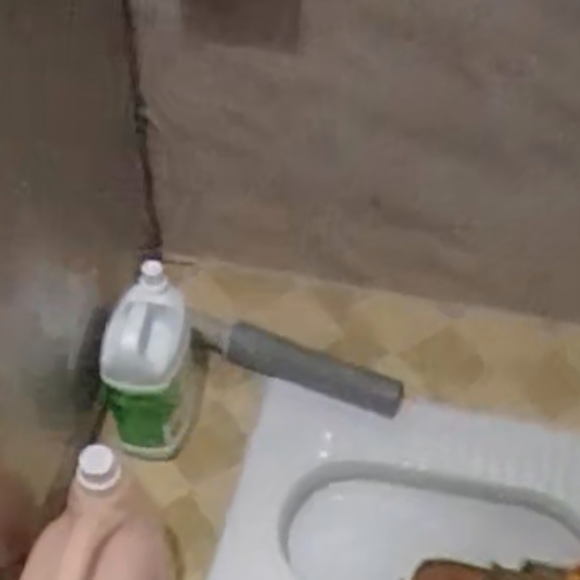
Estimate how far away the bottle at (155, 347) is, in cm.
126.3
